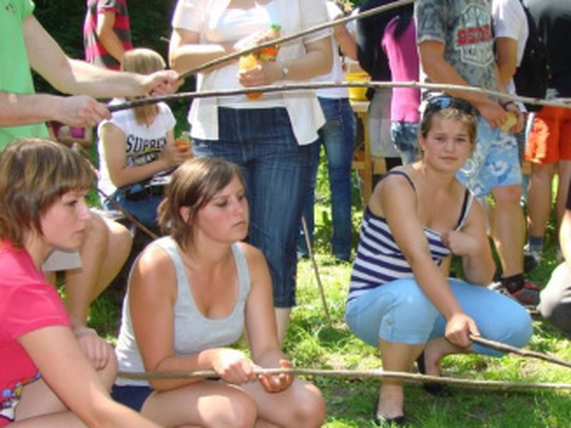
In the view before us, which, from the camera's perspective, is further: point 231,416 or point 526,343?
point 526,343

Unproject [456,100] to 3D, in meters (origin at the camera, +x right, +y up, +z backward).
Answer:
(0.82, 0.54, -4.58)

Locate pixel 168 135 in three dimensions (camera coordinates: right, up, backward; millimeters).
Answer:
(-699, 471, -5909)

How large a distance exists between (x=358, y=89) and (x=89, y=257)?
427 centimetres

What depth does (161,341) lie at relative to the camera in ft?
11.7

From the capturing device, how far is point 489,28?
18.5ft

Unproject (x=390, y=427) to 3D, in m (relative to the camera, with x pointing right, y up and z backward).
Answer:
(0.46, -0.95, -4.22)

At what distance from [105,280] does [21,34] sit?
1.16 metres

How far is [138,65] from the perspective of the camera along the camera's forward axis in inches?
218

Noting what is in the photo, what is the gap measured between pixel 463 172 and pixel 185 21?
1.97m

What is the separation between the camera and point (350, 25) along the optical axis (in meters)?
7.73

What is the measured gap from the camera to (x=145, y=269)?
3579 millimetres

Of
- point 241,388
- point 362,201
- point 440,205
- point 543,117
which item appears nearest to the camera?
point 241,388

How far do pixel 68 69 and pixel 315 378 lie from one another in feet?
6.44

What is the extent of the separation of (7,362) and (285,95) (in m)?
1.99

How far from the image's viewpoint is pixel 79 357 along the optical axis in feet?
9.38

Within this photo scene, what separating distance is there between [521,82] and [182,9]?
2.89 meters

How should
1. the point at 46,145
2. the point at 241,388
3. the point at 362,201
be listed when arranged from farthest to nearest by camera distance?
the point at 362,201 → the point at 241,388 → the point at 46,145

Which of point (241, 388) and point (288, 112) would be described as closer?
point (241, 388)

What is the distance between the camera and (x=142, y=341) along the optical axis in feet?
11.8

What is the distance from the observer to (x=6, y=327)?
2907 millimetres

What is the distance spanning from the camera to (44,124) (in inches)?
152

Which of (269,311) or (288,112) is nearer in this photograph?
(269,311)
